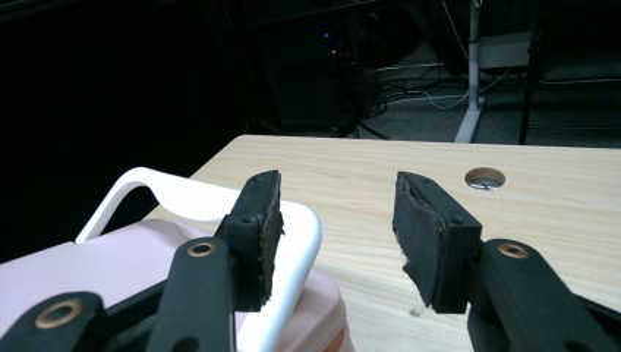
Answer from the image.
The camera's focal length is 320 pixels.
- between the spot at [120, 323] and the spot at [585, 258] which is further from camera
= spot at [585, 258]
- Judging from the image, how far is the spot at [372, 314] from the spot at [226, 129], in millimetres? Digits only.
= 1333
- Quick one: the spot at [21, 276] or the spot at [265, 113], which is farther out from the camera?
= spot at [265, 113]
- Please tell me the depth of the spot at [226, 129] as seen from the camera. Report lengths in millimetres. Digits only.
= 1525
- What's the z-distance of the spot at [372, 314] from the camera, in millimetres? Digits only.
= 329
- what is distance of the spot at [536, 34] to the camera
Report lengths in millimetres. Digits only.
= 1008
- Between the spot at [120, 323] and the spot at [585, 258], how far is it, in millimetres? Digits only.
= 401
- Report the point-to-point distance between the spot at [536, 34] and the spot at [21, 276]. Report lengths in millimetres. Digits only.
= 1323
